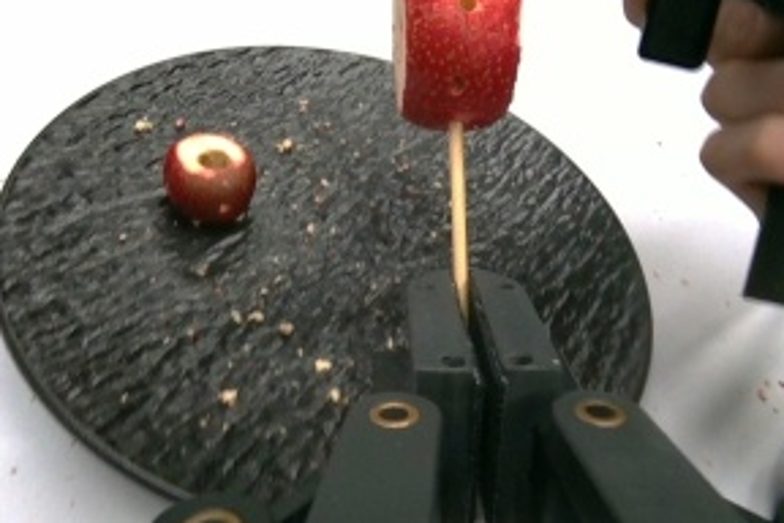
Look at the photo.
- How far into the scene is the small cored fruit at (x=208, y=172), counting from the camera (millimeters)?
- Its depth is about 185 mm.
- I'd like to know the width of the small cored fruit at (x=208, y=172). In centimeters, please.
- It's about 2.8 cm across.
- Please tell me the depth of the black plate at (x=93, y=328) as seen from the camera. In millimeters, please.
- 154 mm, roughly.
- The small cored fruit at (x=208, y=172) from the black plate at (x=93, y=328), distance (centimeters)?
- It comes to 5.9 cm.
